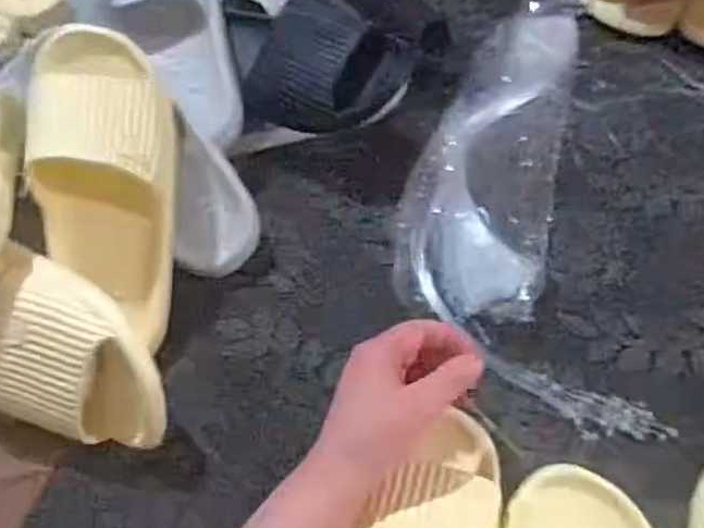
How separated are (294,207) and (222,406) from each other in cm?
20.1

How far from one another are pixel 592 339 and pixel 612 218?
0.137 metres

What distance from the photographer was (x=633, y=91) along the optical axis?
2.511ft

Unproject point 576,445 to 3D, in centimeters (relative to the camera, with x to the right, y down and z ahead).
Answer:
(15.4, 12.7, 51.7)

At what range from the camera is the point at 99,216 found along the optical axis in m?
0.500

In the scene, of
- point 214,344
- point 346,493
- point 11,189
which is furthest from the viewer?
point 214,344

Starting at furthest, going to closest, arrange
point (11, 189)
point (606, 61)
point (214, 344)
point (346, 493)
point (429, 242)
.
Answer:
point (606, 61) → point (429, 242) → point (214, 344) → point (11, 189) → point (346, 493)

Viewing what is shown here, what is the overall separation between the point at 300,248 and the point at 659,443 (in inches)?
12.02

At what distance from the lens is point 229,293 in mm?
583

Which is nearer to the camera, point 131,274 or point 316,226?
point 131,274

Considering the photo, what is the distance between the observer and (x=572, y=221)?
650 millimetres

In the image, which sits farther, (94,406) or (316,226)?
(316,226)

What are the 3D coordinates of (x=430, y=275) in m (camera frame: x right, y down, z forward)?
(0.063, 0.010, 0.605)

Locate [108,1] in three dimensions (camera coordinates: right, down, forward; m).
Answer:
(-0.238, -0.255, 0.673)

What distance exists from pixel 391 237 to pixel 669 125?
0.328m

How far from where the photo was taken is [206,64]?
25.32 inches

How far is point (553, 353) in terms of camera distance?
561 millimetres

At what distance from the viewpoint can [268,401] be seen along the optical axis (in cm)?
52.5

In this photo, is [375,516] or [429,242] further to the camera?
[429,242]

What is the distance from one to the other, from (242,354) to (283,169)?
190 millimetres

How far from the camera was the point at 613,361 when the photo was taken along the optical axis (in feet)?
1.848

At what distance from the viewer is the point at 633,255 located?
63.8 cm

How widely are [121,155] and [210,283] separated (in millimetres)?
139
